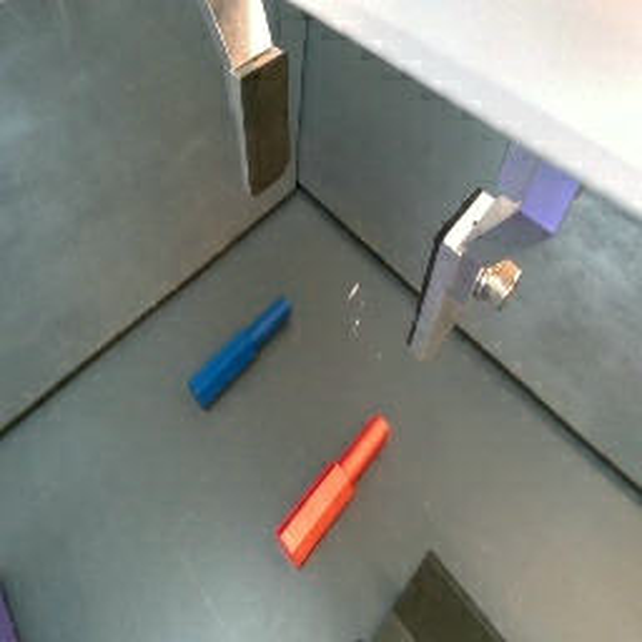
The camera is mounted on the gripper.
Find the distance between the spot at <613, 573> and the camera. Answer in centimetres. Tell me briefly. Estimated at 26.6 centimetres.
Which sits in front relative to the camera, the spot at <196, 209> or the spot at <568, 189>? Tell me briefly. The spot at <568, 189>.
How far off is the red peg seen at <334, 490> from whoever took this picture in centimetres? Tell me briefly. Its depth is about 27.0 centimetres.
